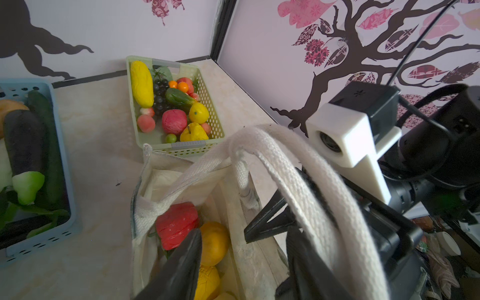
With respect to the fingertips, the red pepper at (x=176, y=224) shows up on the left side of the frame.
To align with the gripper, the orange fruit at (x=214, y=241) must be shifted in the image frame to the right.
